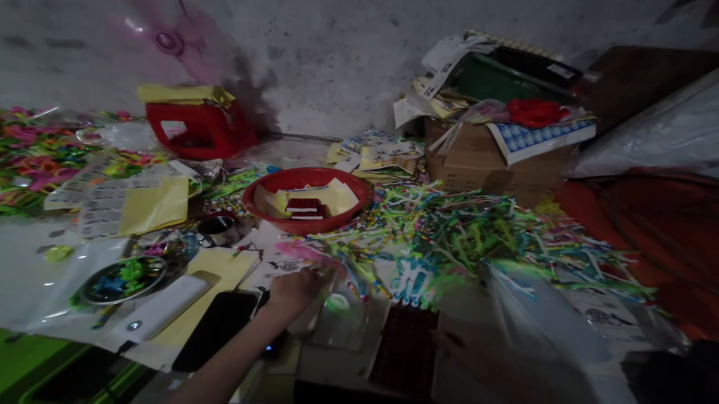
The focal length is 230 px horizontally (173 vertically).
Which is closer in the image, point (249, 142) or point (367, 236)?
point (367, 236)

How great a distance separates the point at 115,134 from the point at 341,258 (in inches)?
44.45

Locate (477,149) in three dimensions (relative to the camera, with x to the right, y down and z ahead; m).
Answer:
(0.340, -0.202, 0.682)

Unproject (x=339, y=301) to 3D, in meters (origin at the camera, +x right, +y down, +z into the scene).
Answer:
(-0.042, 0.273, 0.469)

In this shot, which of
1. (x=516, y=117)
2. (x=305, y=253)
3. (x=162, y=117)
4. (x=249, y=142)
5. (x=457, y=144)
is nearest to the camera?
(x=305, y=253)

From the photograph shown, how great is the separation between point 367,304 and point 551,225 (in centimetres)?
62.8

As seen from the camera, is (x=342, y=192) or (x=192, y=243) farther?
(x=342, y=192)

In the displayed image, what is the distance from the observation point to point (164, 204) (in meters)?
0.70

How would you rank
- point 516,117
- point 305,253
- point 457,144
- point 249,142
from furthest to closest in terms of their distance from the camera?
point 249,142 > point 457,144 > point 516,117 > point 305,253

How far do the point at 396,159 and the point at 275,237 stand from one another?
1.773ft

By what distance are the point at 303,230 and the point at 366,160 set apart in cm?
43.4

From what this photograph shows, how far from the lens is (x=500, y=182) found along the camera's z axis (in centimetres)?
72.8

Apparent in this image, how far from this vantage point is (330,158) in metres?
1.03

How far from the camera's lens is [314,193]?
2.506 feet

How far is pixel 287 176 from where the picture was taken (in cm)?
75.9

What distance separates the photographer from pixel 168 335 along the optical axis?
1.314 ft

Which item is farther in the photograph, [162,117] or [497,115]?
[162,117]

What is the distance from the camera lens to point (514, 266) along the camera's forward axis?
542 millimetres

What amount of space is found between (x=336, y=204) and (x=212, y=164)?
0.58 m

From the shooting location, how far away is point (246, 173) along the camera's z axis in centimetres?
92.5

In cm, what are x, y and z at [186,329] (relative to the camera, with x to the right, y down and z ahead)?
(-31.7, 31.0, 40.9)

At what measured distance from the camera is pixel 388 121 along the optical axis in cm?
101.5

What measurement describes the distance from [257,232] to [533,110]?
2.676 feet
